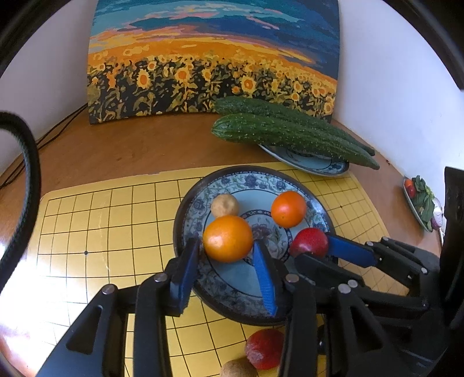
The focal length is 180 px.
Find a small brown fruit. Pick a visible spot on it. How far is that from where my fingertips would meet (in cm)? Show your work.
Where the fingertips would meet: at (225, 243), depth: about 13.1 cm
Small brown fruit: at (225, 204), depth: about 13.9 cm
Forward = object depth - fingertip depth = 13.9 - 13.1 = 0.8 cm
Right of the fingertips: about 0.0 cm
Down from the fingertips: about -2.9 cm
Distance = sqrt(forward^2 + right^2 + down^2) = sqrt(0.8^2 + 0.0^2 + (-2.9)^2) = 3.0 cm
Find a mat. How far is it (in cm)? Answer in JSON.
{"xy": [87, 231], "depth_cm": 12.6}
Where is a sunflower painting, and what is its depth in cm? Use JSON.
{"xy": [214, 72], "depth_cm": 23.7}
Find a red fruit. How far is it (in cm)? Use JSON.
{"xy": [263, 348], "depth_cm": 7.8}
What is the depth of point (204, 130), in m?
0.246
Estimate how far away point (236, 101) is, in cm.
20.8
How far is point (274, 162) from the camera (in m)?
0.221
